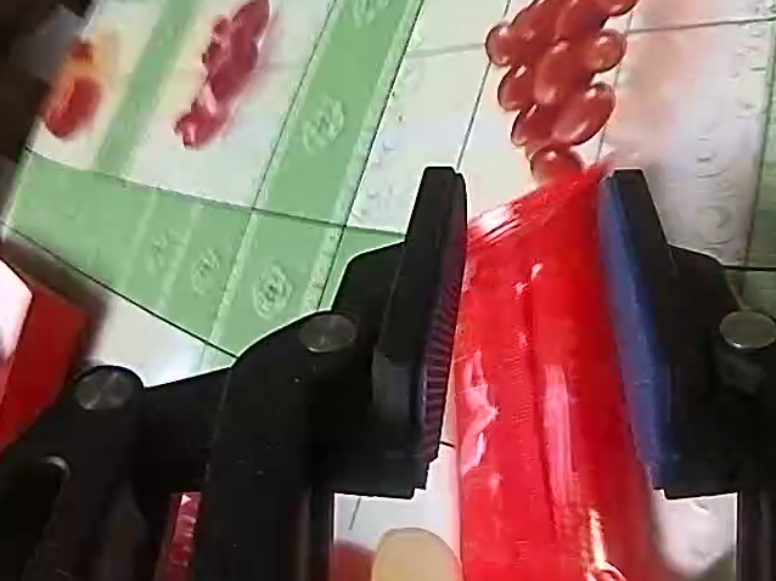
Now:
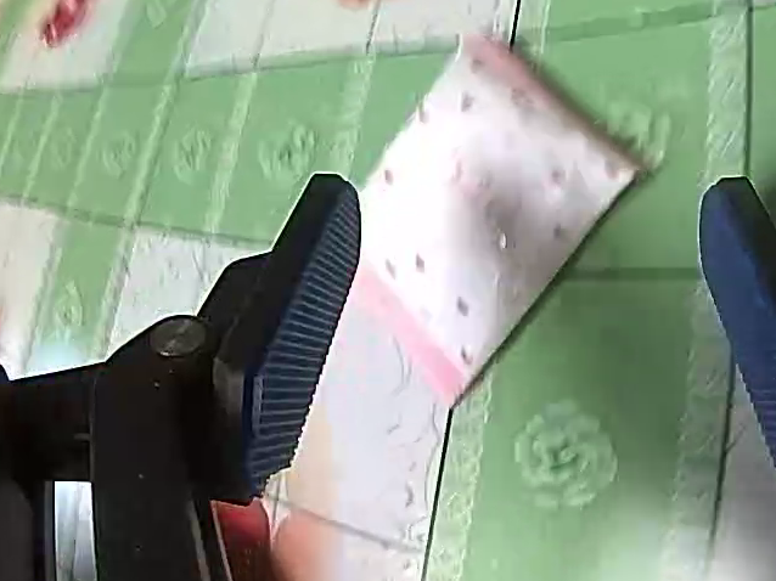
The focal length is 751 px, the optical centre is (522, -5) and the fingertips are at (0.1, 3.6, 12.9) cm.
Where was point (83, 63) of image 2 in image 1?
[226, 176]
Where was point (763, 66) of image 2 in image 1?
out of view
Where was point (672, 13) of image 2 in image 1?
out of view
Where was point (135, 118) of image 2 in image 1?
[290, 258]
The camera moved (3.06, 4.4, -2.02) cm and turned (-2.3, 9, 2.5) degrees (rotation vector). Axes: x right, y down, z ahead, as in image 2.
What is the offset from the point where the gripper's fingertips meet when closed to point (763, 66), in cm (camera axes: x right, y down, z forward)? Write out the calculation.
In image 1: out of view, so can't triangulate
Depth ≈ 15.2 cm
Right of the camera ≈ 5.1 cm
Down from the camera ≈ 1.5 cm
Offset = (right, down, depth) − fingertips = (5.1, 1.5, 15.2) − (0.1, 3.6, 12.9) = (5.0, -2.1, 2.3) cm
Between the fingers? no
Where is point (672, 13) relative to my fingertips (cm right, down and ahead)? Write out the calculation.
In image 1: out of view, so can't triangulate
Depth ≈ 17.0 cm
Right of the camera = (x − centre x) × depth ÷ focal length = (672 − 522) × 17.0 ÷ 751 = 3.4 cm
Down from the camera = (y − centre y) × depth ÷ focal length = (13 − (-5)) × 17.0 ÷ 751 = 0.4 cm
Offset = (right, down, depth) − fingertips = (3.4, 0.4, 17.0) − (0.1, 3.6, 12.9) = (3.3, -3.2, 4.1) cm
Between the fingers? no
